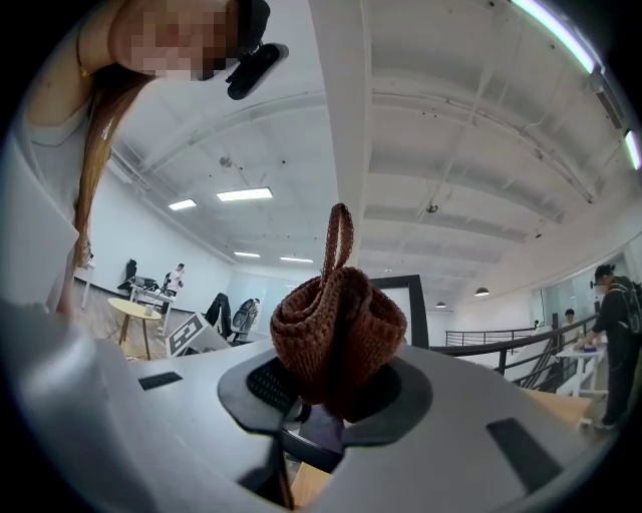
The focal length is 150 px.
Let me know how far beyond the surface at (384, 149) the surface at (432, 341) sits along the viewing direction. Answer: ~514 centimetres.
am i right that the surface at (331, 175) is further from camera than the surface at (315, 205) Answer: No.
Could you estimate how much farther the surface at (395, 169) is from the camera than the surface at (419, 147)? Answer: ~53 centimetres.
